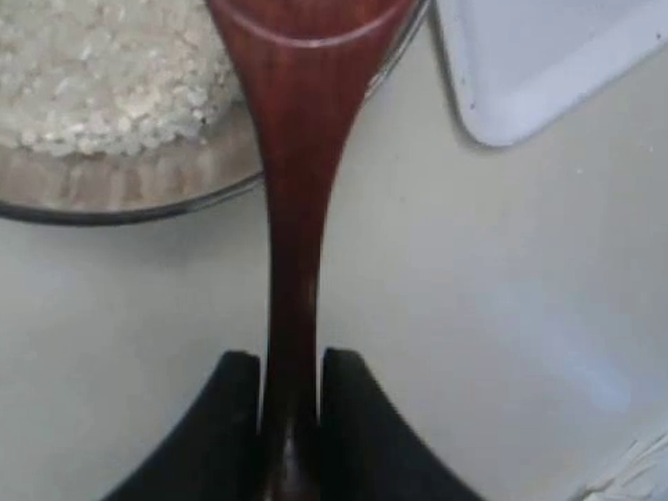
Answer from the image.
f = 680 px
**Question:** 50 centimeters — is the spot at pixel (101, 487) closer than that to the camera?
**Answer:** Yes.

**Question:** Determine the distance from the spoon at (298, 123) to the rice at (22, 28). Reply in plain English.
**Answer:** My estimate is 7.9 centimeters.

**Question:** How far into the scene is the spoon at (298, 123), counting from the camera? Reply in plain English.
**Answer:** The spoon at (298, 123) sits about 9.3 centimeters away.

**Question:** Checking: how far is the rice at (22, 28) from my camera right now? Reply in plain English.
**Answer:** Depth: 13.6 centimeters.

**Question:** Straight-line distance, the spot at pixel (399, 166) to the spot at pixel (617, 222)? Reply in plain English.
**Answer:** They're about 17.1 centimeters apart.

**Question:** What's the depth to the spot at pixel (513, 341)? Reply in plain English.
**Answer:** Estimated at 40.1 centimeters.

